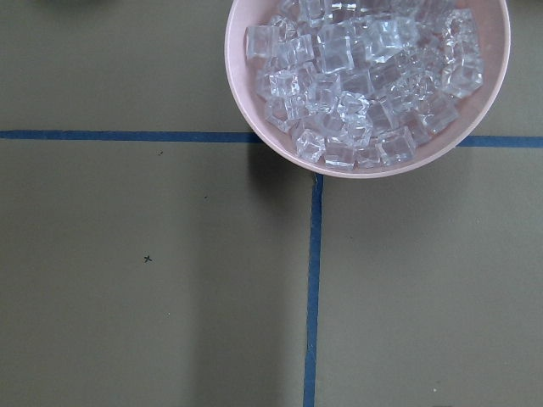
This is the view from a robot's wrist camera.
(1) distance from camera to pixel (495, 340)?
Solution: It's roughly 35.5cm from the lens.
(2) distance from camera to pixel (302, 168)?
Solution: It's roughly 38.4cm from the lens.
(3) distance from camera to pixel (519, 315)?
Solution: It's roughly 35.3cm from the lens.
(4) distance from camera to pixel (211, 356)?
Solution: It's roughly 38.5cm from the lens.
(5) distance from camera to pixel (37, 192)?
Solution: It's roughly 41.7cm from the lens.
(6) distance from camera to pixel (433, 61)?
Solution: It's roughly 31.2cm from the lens.
